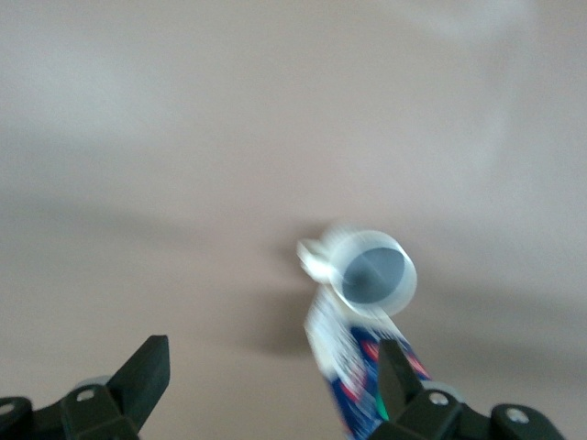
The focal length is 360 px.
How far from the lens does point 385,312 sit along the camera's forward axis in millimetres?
391

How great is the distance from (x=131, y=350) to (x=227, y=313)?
0.135 meters

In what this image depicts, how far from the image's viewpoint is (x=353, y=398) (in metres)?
0.323

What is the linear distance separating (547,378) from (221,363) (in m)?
0.470

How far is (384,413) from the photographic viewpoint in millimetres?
287

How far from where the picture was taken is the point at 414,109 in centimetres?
43.4

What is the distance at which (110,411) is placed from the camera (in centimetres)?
9.6

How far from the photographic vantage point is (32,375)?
456 millimetres

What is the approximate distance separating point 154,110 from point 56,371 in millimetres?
359

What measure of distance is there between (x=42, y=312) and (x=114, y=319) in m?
0.087

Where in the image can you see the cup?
(366, 272)

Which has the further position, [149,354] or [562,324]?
[562,324]

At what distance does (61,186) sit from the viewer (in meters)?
0.418

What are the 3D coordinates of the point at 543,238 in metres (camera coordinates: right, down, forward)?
(0.335, 0.020, 0.478)

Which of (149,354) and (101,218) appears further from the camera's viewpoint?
(101,218)

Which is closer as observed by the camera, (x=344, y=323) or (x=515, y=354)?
(x=344, y=323)

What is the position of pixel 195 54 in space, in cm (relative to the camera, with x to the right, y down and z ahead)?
(-11.5, -19.4, 40.4)

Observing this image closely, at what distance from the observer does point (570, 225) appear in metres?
0.478

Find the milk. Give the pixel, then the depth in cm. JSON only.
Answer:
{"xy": [357, 371], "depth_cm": 33.4}
